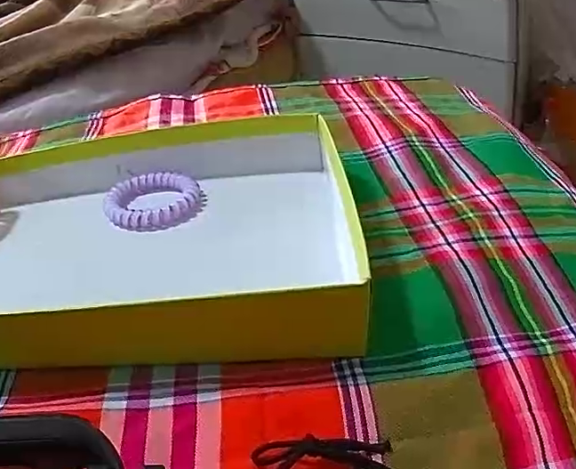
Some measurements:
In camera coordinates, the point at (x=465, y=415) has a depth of 7 in.
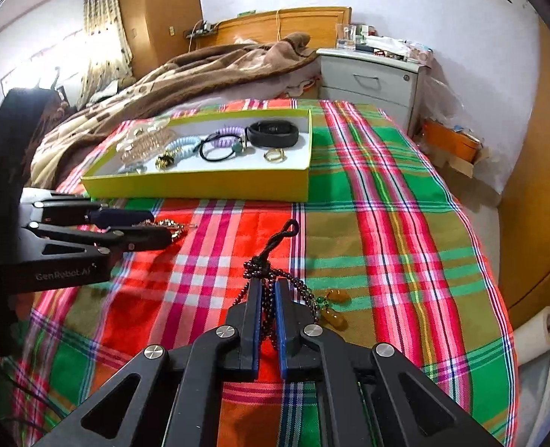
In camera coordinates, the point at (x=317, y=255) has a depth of 6 in.
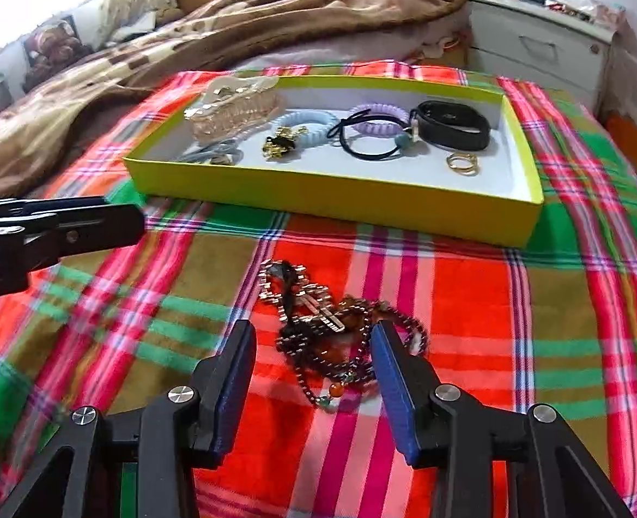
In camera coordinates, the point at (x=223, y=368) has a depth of 4 in.
